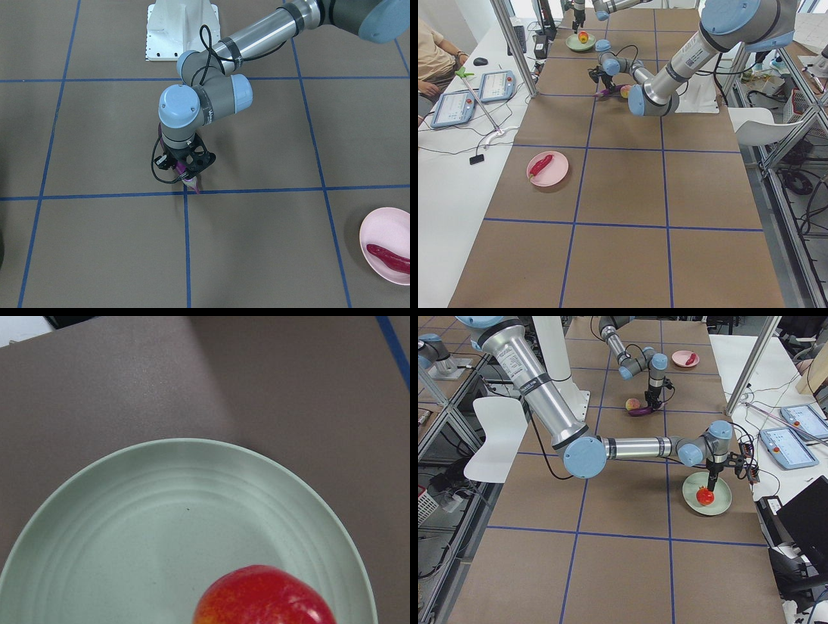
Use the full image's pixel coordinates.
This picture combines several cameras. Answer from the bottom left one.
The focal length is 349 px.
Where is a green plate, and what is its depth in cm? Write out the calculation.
Position in the image: (137, 535)
Edges: (19, 535), (349, 535)
Apparent size = 349 − 19 = 330 px
Physical size ≈ 20.6 cm
Distance from the camera = focal length × physical size / apparent size = 349 × 20.6 / 330 = 21.8 cm
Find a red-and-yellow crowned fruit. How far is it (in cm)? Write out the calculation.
Position in the image: (266, 604)
Edges: (200, 599), (323, 599)
Apparent size = 323 − 200 = 123 px
Physical size ≈ 6.4 cm
Distance from the camera = focal length × physical size / apparent size = 349 × 6.4 / 123 = 18.2 cm
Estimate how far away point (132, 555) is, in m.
0.239
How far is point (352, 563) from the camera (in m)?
0.223
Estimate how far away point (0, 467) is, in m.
0.253
